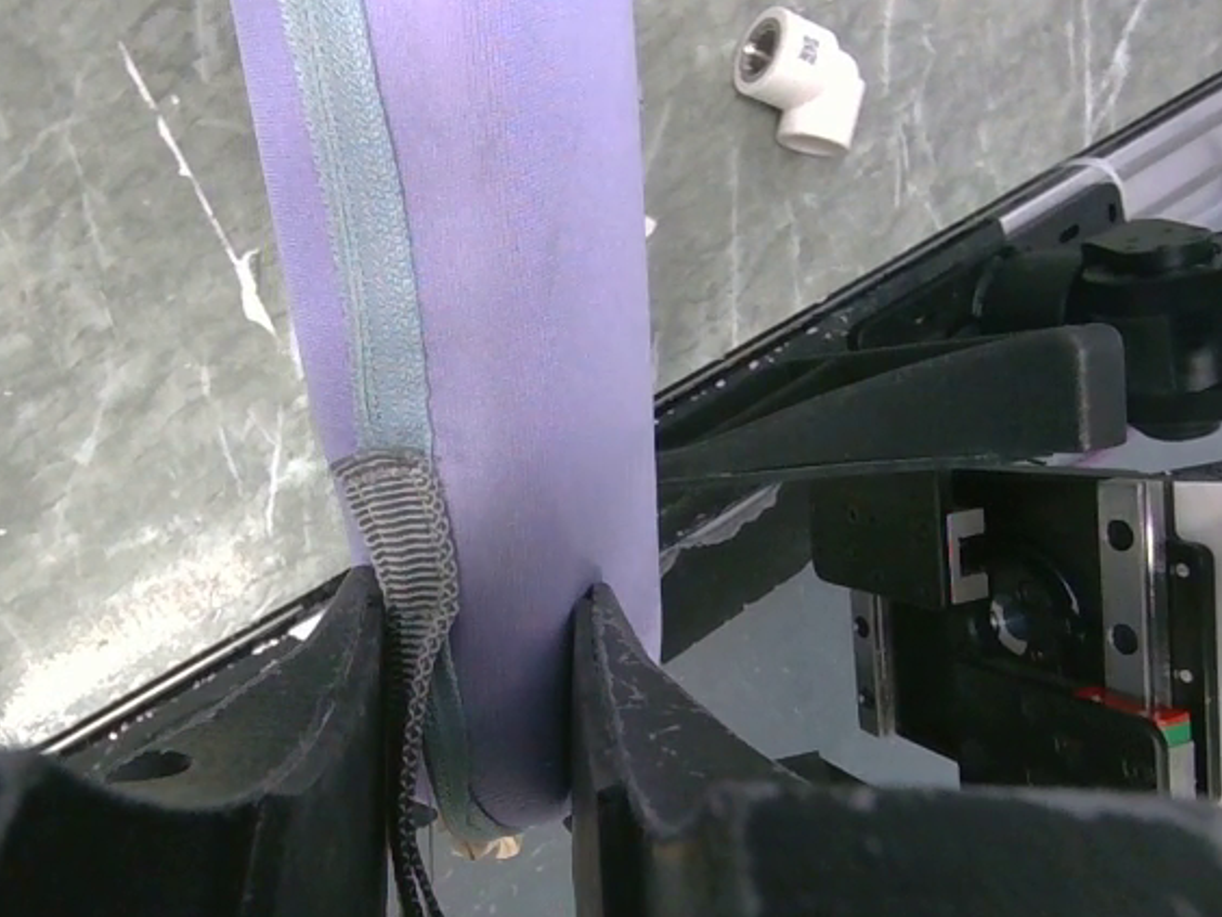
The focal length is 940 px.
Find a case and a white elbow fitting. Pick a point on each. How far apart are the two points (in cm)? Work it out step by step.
Case: at (490, 285), depth ≈ 11.5 cm
White elbow fitting: at (800, 81), depth ≈ 40.5 cm
Gap in the image plane ≈ 19.3 cm
Depth gap = 40.5 − 11.5 = 29.0 cm
Total distance = √(gap in the image plane² + depth gap²) = √(19.3² + 29.0²) = 34.8 cm
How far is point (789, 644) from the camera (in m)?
0.500
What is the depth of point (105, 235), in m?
0.343
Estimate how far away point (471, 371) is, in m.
0.117
